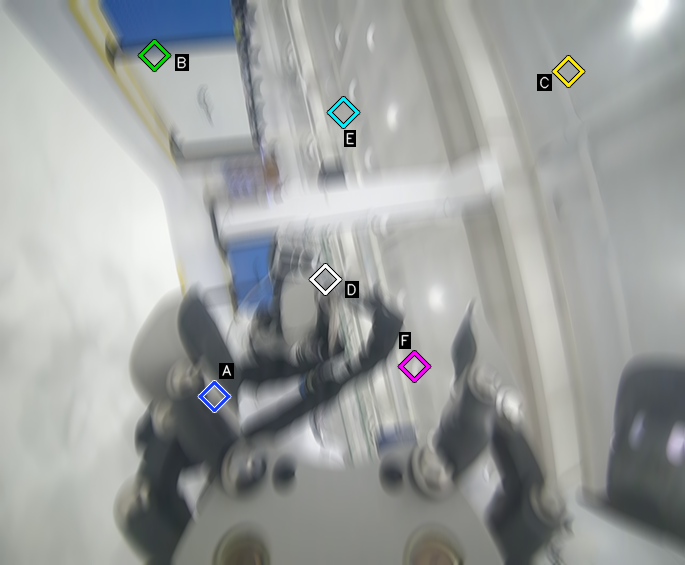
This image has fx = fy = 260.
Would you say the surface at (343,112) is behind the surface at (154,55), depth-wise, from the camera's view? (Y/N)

Y

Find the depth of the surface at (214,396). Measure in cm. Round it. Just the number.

8

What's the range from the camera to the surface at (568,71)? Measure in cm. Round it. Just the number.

295

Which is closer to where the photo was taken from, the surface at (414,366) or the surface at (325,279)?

surface at (325,279)

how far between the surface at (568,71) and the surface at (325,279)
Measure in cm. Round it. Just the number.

499

